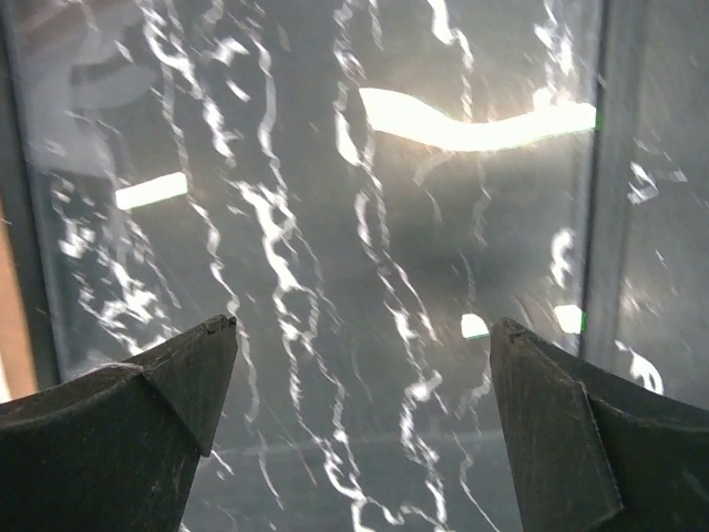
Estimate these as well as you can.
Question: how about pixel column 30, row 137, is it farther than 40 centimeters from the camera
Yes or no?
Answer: No.

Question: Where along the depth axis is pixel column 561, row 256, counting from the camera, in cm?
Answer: 23.3 centimeters.

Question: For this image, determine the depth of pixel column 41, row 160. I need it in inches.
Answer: 11.6 inches.

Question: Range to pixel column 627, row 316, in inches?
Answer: 9.1 inches.

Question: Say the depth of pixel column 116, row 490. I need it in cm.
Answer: 8.5 centimeters.

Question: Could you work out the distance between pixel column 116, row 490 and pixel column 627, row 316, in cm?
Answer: 23.0 centimeters.

